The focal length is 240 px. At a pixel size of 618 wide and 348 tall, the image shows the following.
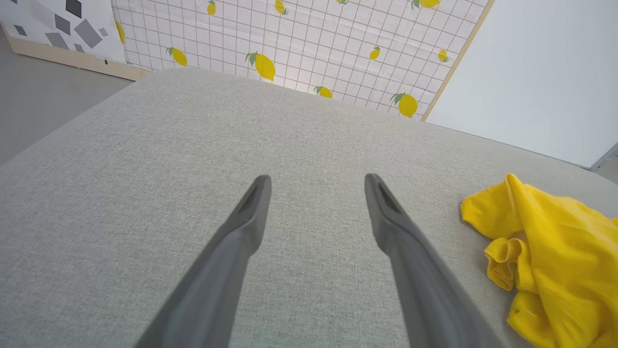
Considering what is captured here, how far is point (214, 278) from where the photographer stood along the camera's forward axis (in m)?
0.063

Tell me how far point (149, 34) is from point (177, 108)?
0.806m

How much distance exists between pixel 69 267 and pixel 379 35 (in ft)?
3.037

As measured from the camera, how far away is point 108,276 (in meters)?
0.156

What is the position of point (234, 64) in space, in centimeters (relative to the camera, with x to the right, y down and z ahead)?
(-28.7, -38.9, 90.8)

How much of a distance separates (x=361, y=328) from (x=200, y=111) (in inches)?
11.86

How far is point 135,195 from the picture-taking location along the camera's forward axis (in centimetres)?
20.3

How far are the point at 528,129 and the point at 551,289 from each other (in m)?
1.402

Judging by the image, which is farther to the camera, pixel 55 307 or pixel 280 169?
pixel 280 169

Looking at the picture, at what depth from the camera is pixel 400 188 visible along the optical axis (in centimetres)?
27.4

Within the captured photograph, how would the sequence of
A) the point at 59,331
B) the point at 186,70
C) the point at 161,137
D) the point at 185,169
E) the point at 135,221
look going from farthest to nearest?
the point at 186,70 → the point at 161,137 → the point at 185,169 → the point at 135,221 → the point at 59,331

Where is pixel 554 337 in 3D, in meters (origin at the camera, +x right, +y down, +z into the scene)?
(0.181, 0.128, 0.157)

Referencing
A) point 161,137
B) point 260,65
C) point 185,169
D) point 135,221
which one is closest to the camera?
point 135,221

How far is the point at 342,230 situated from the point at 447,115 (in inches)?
46.70

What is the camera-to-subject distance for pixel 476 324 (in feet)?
0.161

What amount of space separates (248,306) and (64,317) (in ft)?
0.378

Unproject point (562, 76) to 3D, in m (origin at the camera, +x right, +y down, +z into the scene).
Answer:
(1.128, -0.392, 0.984)

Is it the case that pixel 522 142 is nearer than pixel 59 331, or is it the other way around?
pixel 59 331

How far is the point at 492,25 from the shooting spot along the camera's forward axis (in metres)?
0.895

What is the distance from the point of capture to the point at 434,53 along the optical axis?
2.699ft

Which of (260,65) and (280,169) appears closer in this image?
(280,169)

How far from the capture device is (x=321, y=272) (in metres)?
0.187

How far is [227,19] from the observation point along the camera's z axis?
811mm
